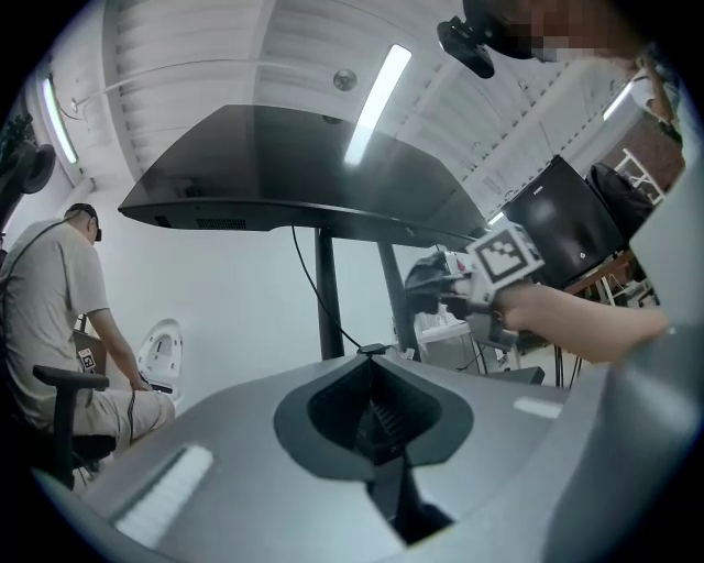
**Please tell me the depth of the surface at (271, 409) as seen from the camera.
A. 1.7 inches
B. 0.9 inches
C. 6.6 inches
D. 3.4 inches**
A.

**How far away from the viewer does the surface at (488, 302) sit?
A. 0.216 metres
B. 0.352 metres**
A.

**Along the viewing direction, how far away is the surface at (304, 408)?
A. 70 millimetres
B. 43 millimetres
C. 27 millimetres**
B.

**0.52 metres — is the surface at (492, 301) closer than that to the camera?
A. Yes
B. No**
A.

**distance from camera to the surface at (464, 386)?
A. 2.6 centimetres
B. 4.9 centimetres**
B.

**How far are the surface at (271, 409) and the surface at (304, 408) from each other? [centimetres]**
1.1 centimetres

